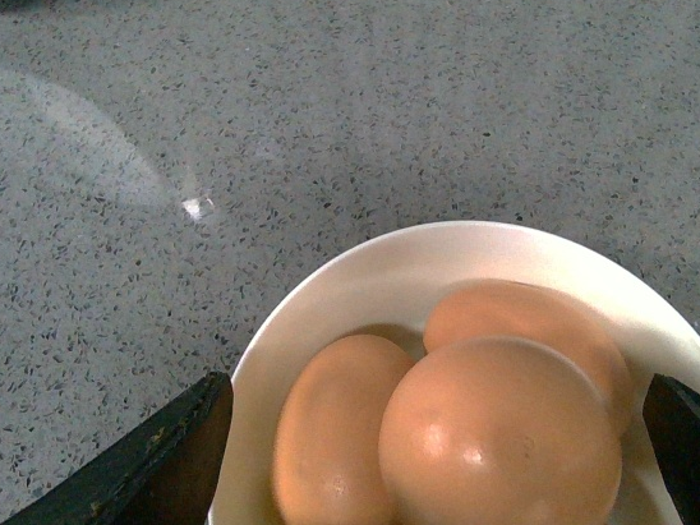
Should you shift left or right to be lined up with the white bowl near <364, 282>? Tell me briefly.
Left, that's it.
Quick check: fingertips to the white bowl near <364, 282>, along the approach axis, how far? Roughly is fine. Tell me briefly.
It's 40 millimeters.
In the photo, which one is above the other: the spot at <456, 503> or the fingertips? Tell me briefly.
In the photo, the fingertips are above the spot at <456, 503>.
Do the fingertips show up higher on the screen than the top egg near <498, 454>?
Yes.
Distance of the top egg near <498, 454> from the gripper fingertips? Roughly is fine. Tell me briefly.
The top egg near <498, 454> is 26 millimeters away.
